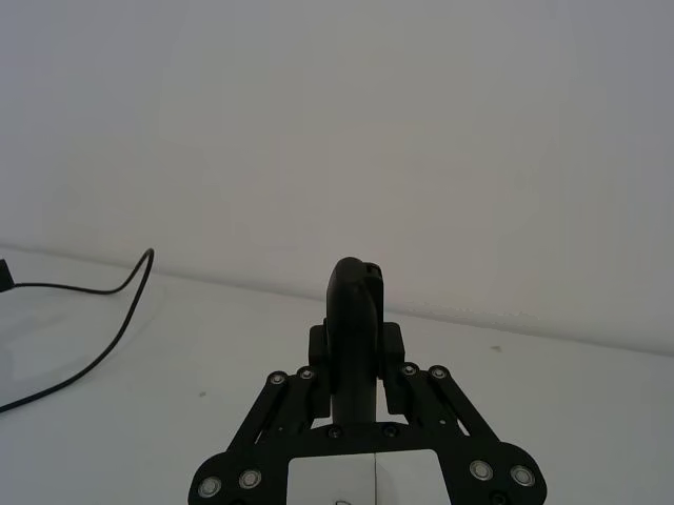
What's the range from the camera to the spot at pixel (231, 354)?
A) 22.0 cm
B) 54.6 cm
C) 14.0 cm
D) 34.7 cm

D

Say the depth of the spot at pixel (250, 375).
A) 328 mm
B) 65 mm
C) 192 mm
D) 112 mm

A

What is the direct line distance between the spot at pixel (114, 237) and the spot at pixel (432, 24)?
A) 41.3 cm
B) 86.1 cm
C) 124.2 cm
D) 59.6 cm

A

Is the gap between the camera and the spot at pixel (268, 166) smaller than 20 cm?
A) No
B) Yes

A

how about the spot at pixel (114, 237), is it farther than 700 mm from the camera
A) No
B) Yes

A

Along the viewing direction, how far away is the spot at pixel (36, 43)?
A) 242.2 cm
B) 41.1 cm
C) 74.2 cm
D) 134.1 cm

B

